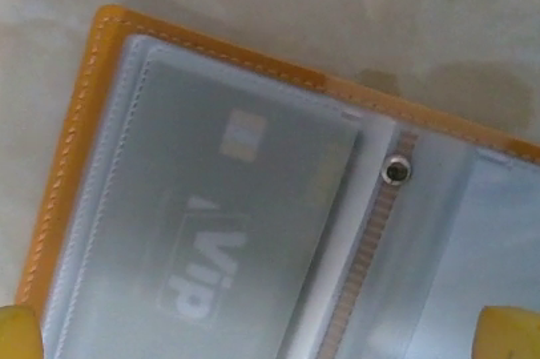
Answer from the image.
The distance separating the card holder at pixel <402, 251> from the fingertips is 4.2 centimetres.
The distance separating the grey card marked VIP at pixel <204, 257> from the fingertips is 3.5 centimetres.
